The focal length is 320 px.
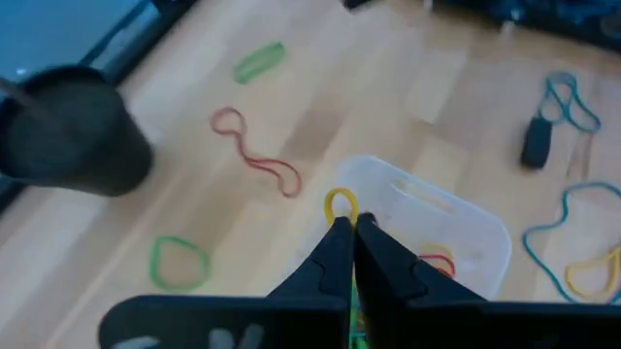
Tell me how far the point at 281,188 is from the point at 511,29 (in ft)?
1.184

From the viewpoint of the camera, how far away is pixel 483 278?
290 mm

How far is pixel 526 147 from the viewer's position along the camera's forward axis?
325mm

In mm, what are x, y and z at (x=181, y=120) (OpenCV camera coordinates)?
(-161, -70, 383)

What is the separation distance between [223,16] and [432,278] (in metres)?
0.484

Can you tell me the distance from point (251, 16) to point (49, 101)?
269 millimetres

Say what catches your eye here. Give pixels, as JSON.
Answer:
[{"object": "small yellow band", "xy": [339, 203]}]

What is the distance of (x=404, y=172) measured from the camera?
1.105ft

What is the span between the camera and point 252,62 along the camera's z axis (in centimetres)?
41.0

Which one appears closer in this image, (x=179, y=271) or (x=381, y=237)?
(x=381, y=237)

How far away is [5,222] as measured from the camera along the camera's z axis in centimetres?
34.7

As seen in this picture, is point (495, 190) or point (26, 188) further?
point (26, 188)

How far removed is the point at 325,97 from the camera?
381 mm

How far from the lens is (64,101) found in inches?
11.68

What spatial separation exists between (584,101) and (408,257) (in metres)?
0.414

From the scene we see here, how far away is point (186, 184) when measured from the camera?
349 millimetres

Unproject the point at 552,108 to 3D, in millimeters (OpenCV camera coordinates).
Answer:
(273, -80, 354)

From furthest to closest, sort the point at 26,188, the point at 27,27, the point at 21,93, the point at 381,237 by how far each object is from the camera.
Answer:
the point at 27,27, the point at 26,188, the point at 21,93, the point at 381,237
